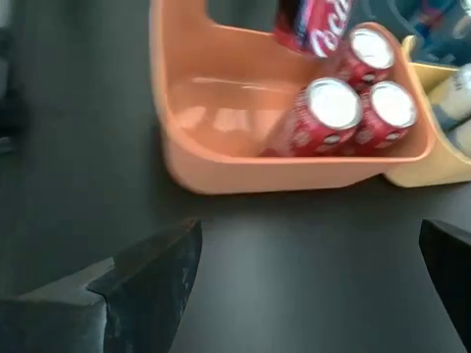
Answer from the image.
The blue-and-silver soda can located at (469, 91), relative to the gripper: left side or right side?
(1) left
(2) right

2

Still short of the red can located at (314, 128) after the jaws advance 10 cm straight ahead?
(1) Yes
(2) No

1

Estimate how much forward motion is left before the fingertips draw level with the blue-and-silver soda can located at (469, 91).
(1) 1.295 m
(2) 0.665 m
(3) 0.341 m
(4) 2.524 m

3

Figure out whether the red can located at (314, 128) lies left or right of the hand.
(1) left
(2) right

2

